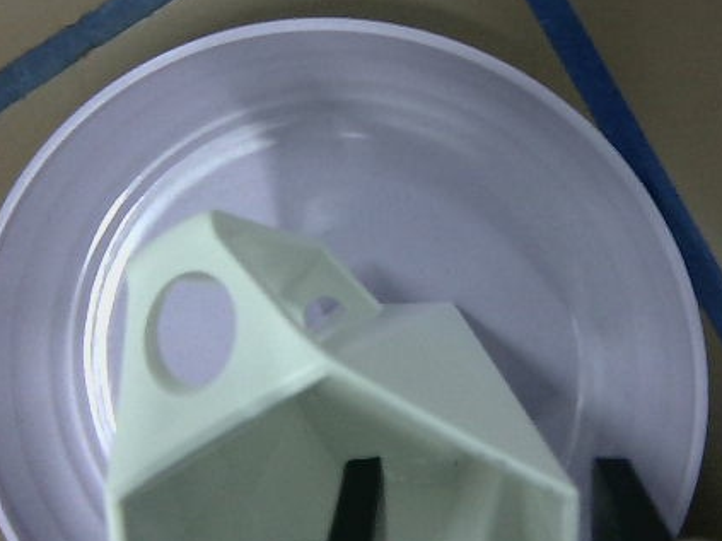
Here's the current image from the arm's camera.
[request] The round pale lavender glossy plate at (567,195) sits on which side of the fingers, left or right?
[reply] Pretty sure it's right.
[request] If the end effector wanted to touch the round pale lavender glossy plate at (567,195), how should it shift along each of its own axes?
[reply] Move 2.3 cm to the right, 5.7 cm up and 5.8 cm forward.
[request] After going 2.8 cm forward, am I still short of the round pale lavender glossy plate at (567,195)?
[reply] yes
